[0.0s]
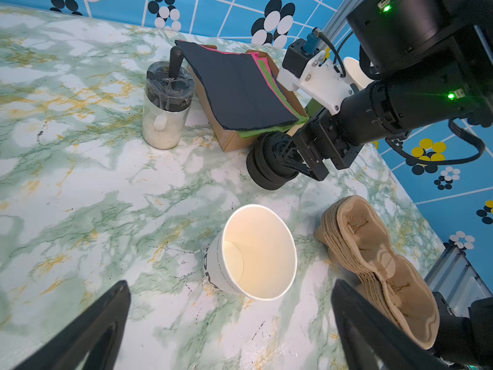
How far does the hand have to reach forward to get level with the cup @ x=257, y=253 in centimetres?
14.1 centimeters
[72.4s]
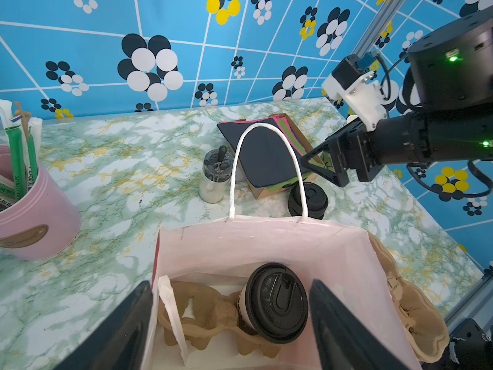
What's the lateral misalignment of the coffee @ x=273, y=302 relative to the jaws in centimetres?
5.9 centimeters right
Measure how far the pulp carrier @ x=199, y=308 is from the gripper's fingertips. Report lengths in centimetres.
30.9 centimeters
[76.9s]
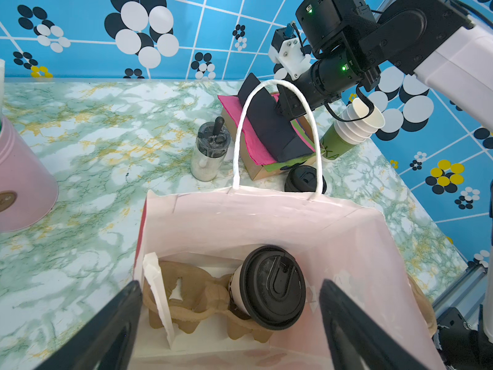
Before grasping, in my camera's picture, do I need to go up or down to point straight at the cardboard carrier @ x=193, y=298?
down
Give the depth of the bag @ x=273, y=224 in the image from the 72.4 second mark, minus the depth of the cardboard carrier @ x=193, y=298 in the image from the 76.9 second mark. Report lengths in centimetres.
-11.3 centimeters
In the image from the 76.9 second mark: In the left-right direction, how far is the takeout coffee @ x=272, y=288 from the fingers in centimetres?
5.3 centimeters right
